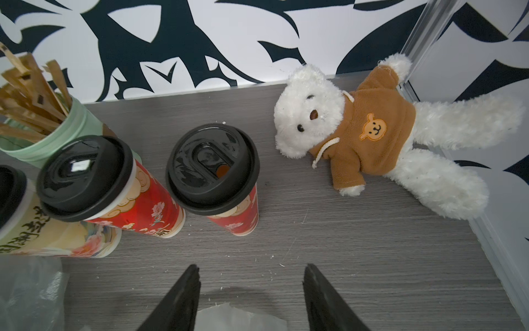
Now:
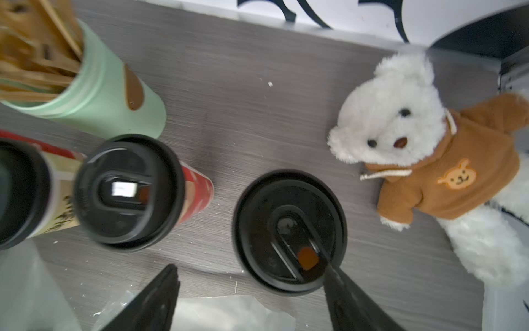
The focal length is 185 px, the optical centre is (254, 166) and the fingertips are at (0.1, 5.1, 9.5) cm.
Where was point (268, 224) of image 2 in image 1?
[189, 154]
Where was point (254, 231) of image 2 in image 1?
[179, 162]
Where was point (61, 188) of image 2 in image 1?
[32, 198]
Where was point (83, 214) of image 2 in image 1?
[43, 191]
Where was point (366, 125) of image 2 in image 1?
[290, 116]
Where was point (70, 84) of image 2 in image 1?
[55, 127]
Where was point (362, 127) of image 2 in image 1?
[289, 119]
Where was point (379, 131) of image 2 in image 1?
[299, 115]
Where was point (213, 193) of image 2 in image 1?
[183, 215]
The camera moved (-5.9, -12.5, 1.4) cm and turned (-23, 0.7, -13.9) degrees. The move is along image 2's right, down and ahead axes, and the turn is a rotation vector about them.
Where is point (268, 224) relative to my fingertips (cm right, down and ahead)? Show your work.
Match in image 1: (189, 154)
Lens distortion: small
Corrected for the turn = (189, 154) rotated by (23, -0.7, 13.9) degrees = (193, 54)
Shift in y = 54 - 224 = -170 px
Pixels from centre = 54 - 166 = -112 px
Depth = (focal length * move down - pixels from centre * move ahead) / shift = (185 * (-12.5) - (-112) * 1.4) / (-170) = (-2312.5 - (-156.8)) / (-170) = -2155.7 / (-170) = 12.7 cm
Right of the camera ~ 1.0 cm
Down from the camera ~ 3.7 cm
Offset = (right, down, depth) - fingertips = (1.0, 3.7, 12.7) - (0.1, 5.1, 9.5) = (0.9, -1.4, 3.2) cm
Between the fingers? no
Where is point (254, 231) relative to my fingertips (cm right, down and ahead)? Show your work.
Match in image 1: (179, 162)
Lens distortion: small
Corrected for the turn = (179, 162) rotated by (23, -0.7, 13.9) degrees = (181, 62)
Shift in y = 62 - 231 = -169 px
Pixels from centre = 62 - 166 = -104 px
Depth = (focal length * move down - pixels from centre * move ahead) / shift = (185 * (-12.5) - (-104) * 1.4) / (-169) = (-2312.5 - (-145.6)) / (-169) = -2166.9 / (-169) = 12.8 cm
Right of the camera ~ 0.0 cm
Down from the camera ~ 4.1 cm
Offset = (right, down, depth) - fingertips = (0.0, 4.1, 12.8) - (0.1, 5.1, 9.5) = (-0.1, -1.0, 3.3) cm
Between the fingers? no
